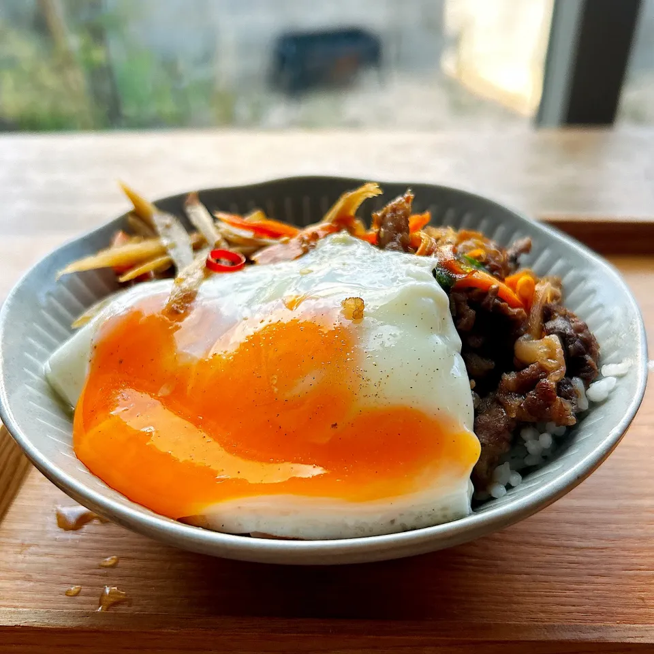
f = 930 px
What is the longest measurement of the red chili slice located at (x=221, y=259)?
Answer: 1.2 cm.
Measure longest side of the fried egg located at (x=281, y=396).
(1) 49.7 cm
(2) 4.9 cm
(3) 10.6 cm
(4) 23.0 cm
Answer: 3
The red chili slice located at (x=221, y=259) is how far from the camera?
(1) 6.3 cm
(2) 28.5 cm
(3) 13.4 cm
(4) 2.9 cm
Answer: 2
